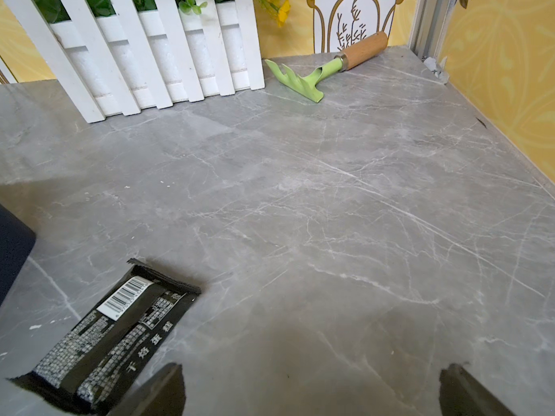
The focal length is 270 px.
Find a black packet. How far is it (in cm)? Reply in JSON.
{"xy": [85, 373], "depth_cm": 13.0}
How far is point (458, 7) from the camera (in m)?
0.371
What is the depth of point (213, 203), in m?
0.227
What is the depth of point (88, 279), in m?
0.182
